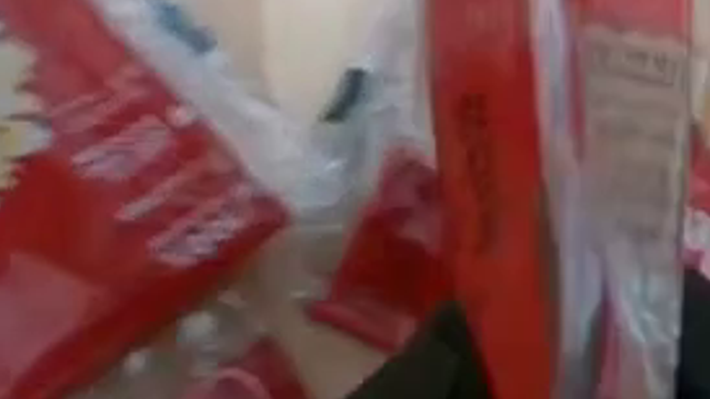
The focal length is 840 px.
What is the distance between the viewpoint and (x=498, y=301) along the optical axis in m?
0.070

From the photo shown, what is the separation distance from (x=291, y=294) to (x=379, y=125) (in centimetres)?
4.4

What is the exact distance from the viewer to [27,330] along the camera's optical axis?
138 millimetres

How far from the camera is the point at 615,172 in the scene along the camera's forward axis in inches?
2.64

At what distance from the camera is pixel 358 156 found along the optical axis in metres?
0.185

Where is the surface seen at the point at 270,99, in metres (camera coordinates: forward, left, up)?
(0.183, 0.017, 0.022)

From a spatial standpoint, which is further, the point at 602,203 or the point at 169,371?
the point at 169,371

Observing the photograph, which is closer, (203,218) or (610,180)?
(610,180)

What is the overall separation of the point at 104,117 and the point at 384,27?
2.99 inches

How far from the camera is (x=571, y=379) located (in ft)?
0.215

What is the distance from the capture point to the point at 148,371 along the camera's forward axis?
151 millimetres

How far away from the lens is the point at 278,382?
15.8cm

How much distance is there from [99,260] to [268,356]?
0.115ft

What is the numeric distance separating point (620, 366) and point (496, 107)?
24 mm

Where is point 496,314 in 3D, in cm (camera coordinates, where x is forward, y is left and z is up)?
(7.0, -1.2, -0.9)

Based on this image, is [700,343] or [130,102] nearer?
[700,343]

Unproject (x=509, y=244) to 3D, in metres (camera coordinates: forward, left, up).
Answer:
(0.070, -0.013, -0.004)

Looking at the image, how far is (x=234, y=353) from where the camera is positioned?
158 mm

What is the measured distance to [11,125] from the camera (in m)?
0.147

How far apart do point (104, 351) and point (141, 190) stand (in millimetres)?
27

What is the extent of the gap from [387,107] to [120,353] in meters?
0.079
